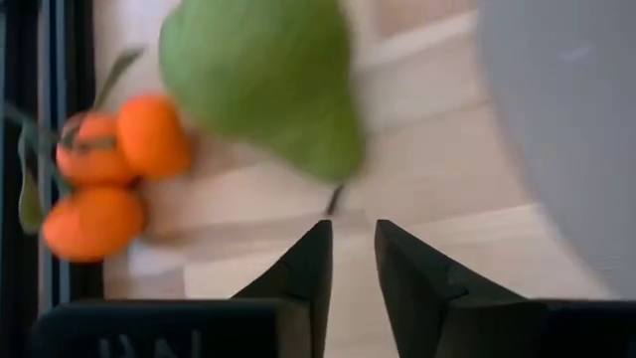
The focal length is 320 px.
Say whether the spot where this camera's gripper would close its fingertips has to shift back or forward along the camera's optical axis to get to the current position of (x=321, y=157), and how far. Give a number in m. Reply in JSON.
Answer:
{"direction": "forward", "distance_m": 0.032}

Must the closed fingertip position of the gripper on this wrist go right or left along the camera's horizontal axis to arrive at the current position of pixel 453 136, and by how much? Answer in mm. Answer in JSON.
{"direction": "right", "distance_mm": 52}

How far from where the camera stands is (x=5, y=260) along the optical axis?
0.640ft

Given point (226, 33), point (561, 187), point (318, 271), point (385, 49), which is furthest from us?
point (385, 49)

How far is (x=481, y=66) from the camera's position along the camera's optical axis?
0.500 ft

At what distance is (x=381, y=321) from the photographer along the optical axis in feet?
0.49

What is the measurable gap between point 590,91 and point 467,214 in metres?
0.07

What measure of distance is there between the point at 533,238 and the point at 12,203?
29.8cm

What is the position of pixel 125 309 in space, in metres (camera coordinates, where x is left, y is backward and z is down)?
(0.021, -0.035, 0.014)

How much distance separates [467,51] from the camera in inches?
6.12

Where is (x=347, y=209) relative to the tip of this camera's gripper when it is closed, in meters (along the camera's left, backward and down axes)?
(-0.003, -0.050, -0.006)

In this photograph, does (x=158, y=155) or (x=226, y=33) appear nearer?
(x=226, y=33)

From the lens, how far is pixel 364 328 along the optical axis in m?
0.15

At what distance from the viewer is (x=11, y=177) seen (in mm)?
208

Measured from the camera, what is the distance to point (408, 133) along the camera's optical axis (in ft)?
0.52

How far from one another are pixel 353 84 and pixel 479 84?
6.1 cm

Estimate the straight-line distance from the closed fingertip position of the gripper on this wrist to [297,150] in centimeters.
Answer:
4.8

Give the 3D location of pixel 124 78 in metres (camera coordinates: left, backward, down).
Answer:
(0.133, -0.217, -0.071)

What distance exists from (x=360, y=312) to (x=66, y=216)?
0.16 metres

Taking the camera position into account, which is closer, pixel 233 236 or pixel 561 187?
pixel 561 187

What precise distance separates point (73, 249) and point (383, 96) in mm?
177

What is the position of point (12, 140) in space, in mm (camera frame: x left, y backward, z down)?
(205, -211, -27)

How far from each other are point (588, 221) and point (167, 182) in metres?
0.21

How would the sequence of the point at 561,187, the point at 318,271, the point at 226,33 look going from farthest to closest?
1. the point at 561,187
2. the point at 226,33
3. the point at 318,271

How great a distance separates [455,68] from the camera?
0.16 m

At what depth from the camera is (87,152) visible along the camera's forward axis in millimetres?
169

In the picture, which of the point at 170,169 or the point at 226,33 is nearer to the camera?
the point at 226,33
